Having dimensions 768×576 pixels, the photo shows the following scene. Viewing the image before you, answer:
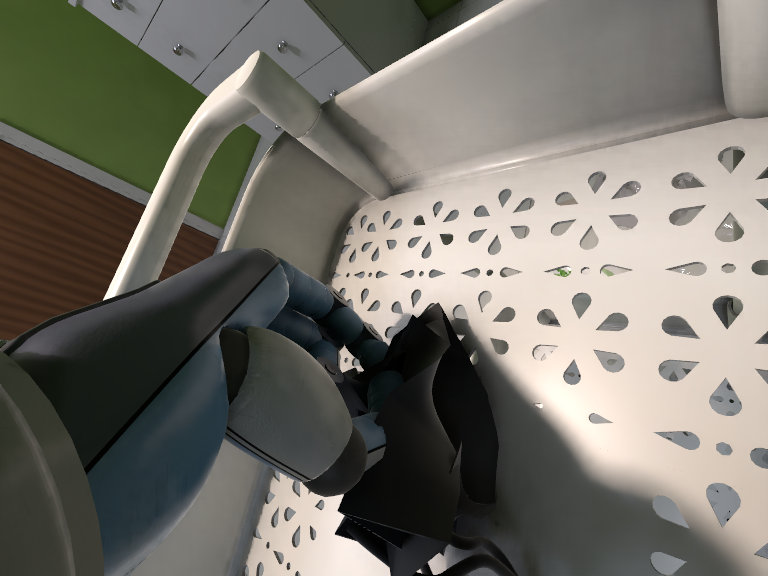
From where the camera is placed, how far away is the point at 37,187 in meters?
1.617

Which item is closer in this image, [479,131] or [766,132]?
[766,132]

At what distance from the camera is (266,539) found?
182mm

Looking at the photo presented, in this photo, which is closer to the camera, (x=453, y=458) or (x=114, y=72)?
(x=453, y=458)

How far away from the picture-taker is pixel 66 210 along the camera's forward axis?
1688mm

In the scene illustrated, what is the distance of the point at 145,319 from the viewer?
0.065 m

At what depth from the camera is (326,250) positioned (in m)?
0.231

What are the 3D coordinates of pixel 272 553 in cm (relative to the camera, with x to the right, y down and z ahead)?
(-5.4, 12.9, 17.6)

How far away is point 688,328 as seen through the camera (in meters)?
0.311

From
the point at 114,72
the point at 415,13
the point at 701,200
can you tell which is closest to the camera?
the point at 701,200

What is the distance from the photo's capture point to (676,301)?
106 mm

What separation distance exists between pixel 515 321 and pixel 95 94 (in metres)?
2.387

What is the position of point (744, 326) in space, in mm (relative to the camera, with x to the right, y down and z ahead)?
(94, 10, 94)

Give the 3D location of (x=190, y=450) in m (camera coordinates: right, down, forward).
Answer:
(-0.032, 0.027, 0.061)

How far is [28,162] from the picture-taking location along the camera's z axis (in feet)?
5.235

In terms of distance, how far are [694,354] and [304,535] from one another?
0.553 feet

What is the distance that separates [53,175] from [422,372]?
223.1 cm

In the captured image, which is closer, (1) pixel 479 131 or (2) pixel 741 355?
(2) pixel 741 355

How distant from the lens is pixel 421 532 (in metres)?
0.087

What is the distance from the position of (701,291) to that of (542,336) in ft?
0.148

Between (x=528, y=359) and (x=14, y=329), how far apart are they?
7.217 feet

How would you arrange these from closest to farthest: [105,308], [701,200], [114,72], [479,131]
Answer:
[105,308] → [701,200] → [479,131] → [114,72]

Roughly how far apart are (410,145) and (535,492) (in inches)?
5.92
